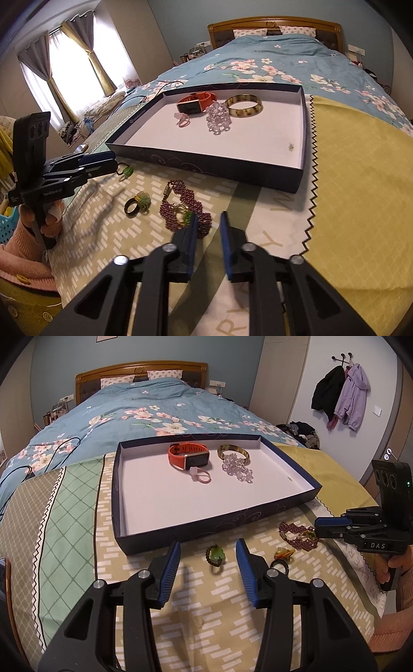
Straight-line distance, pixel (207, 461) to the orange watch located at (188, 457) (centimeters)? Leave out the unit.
3.9

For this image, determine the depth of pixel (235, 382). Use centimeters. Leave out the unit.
194.5

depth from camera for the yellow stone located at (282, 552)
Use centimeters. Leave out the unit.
14.7

